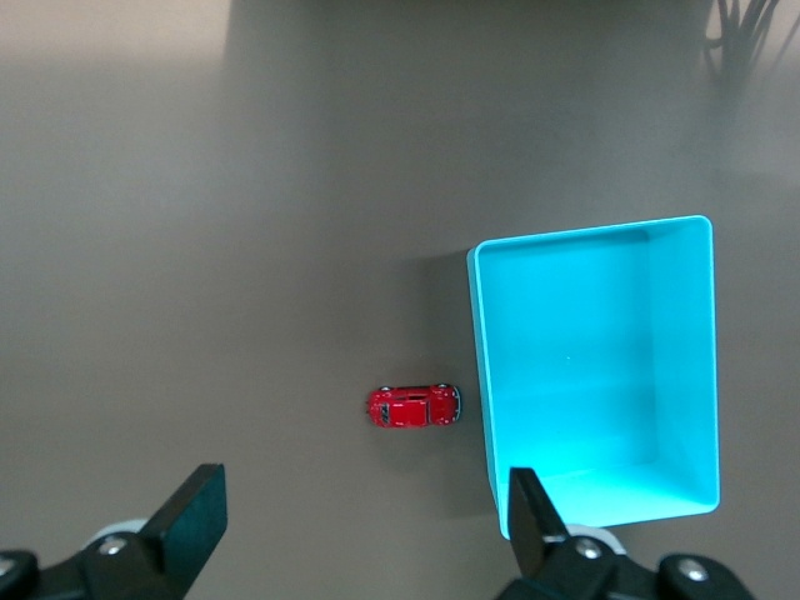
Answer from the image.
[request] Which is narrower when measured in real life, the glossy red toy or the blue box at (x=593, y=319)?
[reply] the glossy red toy
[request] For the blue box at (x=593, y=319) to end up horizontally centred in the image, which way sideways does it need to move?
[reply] left
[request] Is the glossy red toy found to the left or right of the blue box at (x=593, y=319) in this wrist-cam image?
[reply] left
